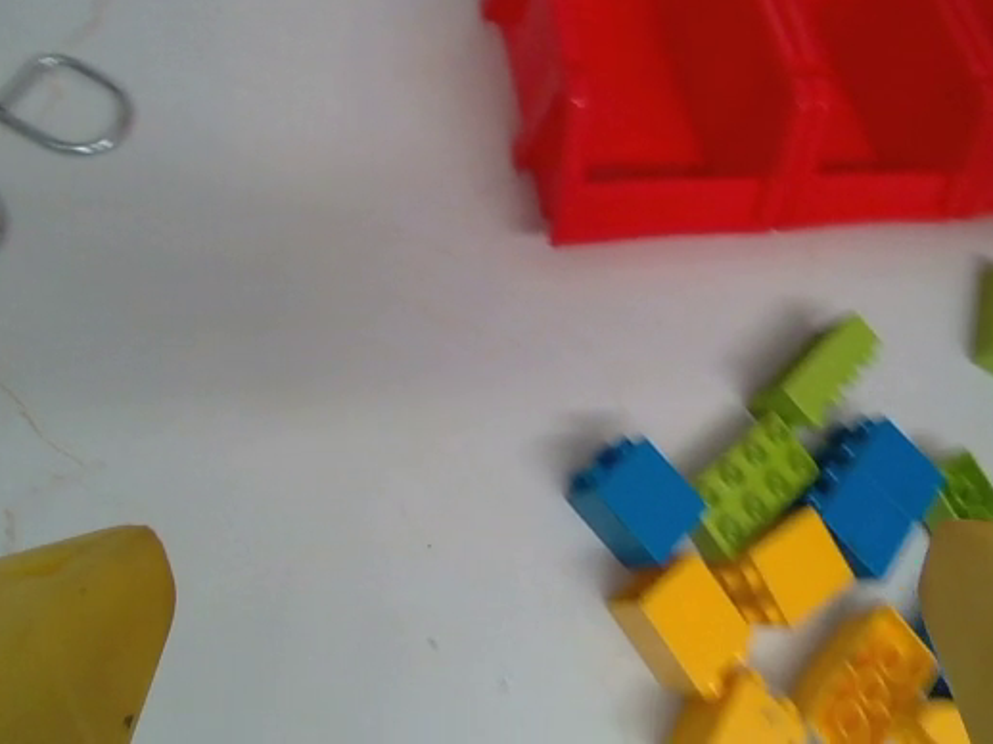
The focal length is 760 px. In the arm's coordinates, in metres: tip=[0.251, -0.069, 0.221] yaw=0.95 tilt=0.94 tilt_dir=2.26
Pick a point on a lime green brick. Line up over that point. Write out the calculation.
Lime green brick: pixel (746, 489)
Spot straight below the gripper: (358, 619)
Error right in the image ≈ 0.154 m
Error up in the image ≈ 0.050 m
Image right, in the arm's axes = (cos(yaw), sin(yaw)) = (cos(0.95), sin(0.95)) = (0.582, 0.813)
Image up, in the arm's axes = (-sin(yaw), cos(yaw)) = (-0.813, 0.582)
Move = error right * image right + error up * image up = 0.154 * (0.582, 0.813) + 0.050 * (-0.813, 0.582) = (0.049, 0.154) m
Target = tip + move = (0.251, -0.069) + (0.049, 0.154) = (0.300, 0.085) m
Length of the move = sqrt(0.049^2 + 0.154^2) = 0.162 m
Lined up before the move (within 0.02 m)? 0.162 >= 0.02, so no
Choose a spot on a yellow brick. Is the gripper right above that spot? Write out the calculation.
Yellow brick: pixel (677, 618)
Spot straight below the gripper: (358, 619)
Error right in the image ≈ 0.111 m
Error up in the image ≈ -0.001 m
Image right, in the arm's axes = (cos(yaw), sin(yaw)) = (cos(0.95), sin(0.95)) = (0.582, 0.813)
Image up, in the arm's axes = (-sin(yaw), cos(yaw)) = (-0.813, 0.582)
Move = error right * image right + error up * image up = 0.111 * (0.582, 0.813) + (-0.001) * (-0.813, 0.582) = (0.065, 0.090) m
Target = tip + move = (0.251, -0.069) + (0.065, 0.090) = (0.316, 0.021) m
Length of the move = sqrt(0.065^2 + 0.090^2) = 0.111 m
Lined up (within 0.02 m)? 0.111 >= 0.02, so no
